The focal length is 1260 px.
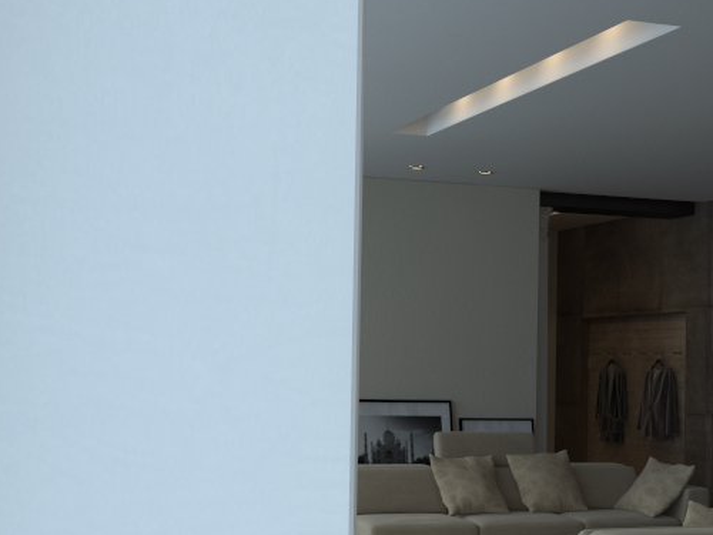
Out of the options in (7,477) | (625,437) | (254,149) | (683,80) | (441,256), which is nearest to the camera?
(7,477)

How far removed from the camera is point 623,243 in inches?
519

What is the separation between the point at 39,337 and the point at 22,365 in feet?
0.05

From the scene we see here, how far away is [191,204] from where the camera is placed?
63 centimetres

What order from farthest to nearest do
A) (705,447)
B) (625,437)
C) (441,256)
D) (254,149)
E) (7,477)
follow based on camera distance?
(625,437), (705,447), (441,256), (254,149), (7,477)

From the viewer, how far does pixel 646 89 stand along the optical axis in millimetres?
7243

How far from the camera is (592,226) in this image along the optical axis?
13798 mm

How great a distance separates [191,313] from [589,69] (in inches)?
252

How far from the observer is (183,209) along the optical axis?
0.63m

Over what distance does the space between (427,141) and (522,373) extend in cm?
286

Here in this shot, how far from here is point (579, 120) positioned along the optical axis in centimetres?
816

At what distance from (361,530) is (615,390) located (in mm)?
5654

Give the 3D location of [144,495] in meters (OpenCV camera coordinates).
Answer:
(-0.10, 0.11, 0.61)

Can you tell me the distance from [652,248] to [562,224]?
142 centimetres

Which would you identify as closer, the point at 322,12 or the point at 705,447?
the point at 322,12

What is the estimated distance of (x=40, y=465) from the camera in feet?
1.96

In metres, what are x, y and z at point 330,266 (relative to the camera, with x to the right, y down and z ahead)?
(-0.01, 0.00, 0.66)

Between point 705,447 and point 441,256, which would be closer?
point 441,256

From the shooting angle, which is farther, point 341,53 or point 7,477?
point 341,53

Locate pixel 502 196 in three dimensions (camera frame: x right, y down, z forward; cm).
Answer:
(126, -61, 1105)

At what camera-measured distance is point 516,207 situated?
437 inches

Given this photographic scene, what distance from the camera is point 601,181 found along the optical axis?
423 inches

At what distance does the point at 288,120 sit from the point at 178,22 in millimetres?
73
